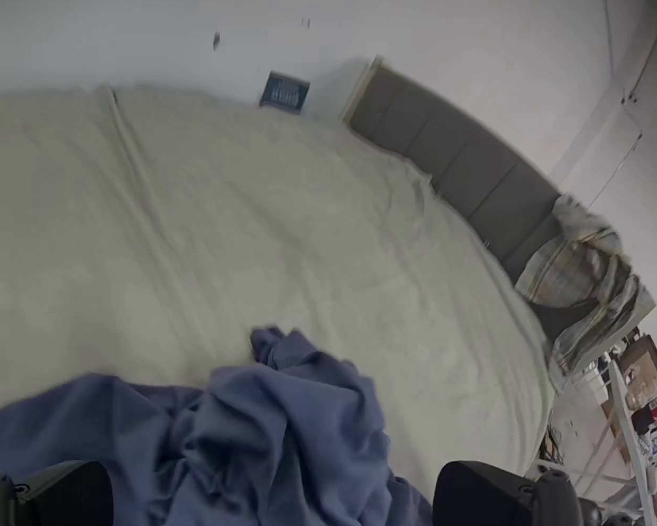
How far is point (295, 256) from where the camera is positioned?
15.14 inches

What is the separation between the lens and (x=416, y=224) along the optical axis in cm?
68.0

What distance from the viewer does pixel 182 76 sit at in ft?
2.509

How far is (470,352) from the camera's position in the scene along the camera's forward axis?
0.453 metres

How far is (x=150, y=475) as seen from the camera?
0.128 metres

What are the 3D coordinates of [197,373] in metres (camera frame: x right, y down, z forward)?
(-0.106, 0.089, 0.217)

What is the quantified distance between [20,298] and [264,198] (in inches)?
13.87

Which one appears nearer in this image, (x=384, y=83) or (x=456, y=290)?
(x=456, y=290)

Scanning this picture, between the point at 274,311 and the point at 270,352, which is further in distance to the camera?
the point at 274,311

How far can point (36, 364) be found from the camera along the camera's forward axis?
5.59 inches

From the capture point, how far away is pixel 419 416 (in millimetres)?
311

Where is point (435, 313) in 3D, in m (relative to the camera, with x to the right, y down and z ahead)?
(0.175, 0.075, 0.471)

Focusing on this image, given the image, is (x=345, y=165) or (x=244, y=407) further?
(x=345, y=165)

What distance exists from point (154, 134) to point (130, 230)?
0.939 feet

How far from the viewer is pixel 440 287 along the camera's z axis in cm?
53.6

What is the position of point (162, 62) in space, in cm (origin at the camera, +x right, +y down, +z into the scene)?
(-44.5, -63.0, 69.3)

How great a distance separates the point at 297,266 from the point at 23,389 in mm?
317

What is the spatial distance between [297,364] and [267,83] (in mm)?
1035

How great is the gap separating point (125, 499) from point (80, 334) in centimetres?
13.9

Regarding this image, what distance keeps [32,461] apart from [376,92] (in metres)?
1.295

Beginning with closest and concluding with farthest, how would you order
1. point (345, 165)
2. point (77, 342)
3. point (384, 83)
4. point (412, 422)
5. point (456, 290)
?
point (77, 342) < point (412, 422) < point (456, 290) < point (345, 165) < point (384, 83)

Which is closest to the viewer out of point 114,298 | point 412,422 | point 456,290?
point 114,298

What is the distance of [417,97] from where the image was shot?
3.102 feet
